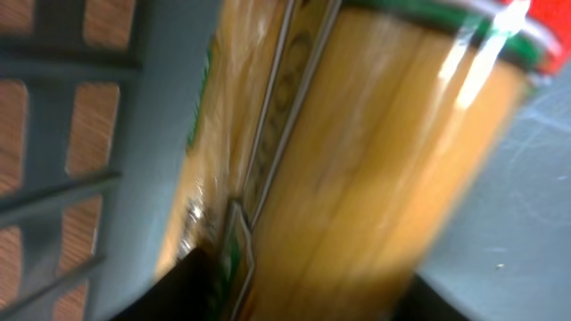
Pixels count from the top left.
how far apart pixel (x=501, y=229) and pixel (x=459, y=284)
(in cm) It comes to 2.3 cm.
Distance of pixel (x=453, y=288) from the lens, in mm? Depth: 96 mm.
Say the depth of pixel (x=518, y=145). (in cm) Somewhere near 8.0 cm.
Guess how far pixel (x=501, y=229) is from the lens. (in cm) I'd estimate 8.7 cm.
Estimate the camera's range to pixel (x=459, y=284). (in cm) I'd say 9.5 cm.
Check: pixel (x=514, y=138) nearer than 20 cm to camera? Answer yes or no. Yes.
